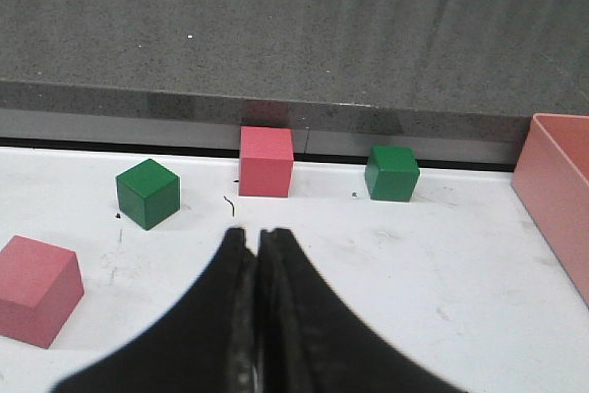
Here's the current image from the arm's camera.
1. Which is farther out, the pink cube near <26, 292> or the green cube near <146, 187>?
The green cube, by depth.
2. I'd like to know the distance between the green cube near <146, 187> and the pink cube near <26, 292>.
About 15.6 centimeters apart.
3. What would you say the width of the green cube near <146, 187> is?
Close to 7.4 centimeters.
